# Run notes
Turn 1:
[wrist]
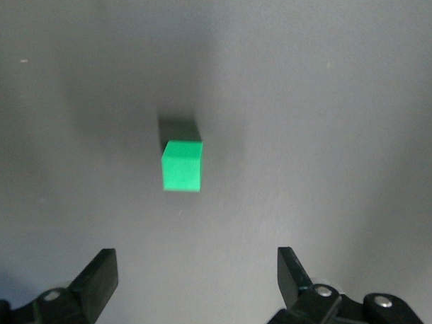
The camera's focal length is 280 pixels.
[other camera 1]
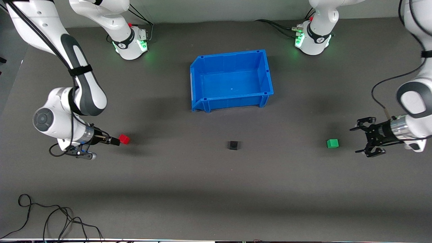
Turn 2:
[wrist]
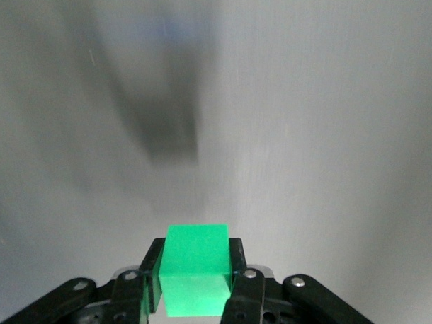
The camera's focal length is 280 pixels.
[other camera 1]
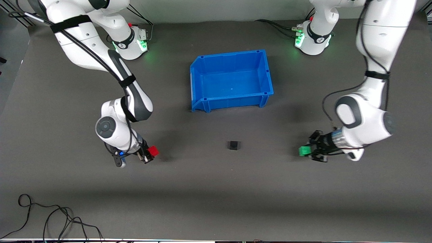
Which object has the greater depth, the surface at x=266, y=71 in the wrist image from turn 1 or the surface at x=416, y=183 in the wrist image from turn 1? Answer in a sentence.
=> Looking at the surface at x=266, y=71 in the wrist image from turn 1 and the surface at x=416, y=183 in the wrist image from turn 1, the one further back is the surface at x=416, y=183 in the wrist image from turn 1.
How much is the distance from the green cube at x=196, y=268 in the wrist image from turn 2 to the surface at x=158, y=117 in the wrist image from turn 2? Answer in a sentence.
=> The Euclidean distance from the green cube at x=196, y=268 in the wrist image from turn 2 to the surface at x=158, y=117 in the wrist image from turn 2 measures 10.0 cm.
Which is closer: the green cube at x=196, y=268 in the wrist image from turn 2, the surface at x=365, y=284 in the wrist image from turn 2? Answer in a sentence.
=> Measured from the camera, the closer of the green cube at x=196, y=268 in the wrist image from turn 2 and the surface at x=365, y=284 in the wrist image from turn 2 is the green cube at x=196, y=268 in the wrist image from turn 2.
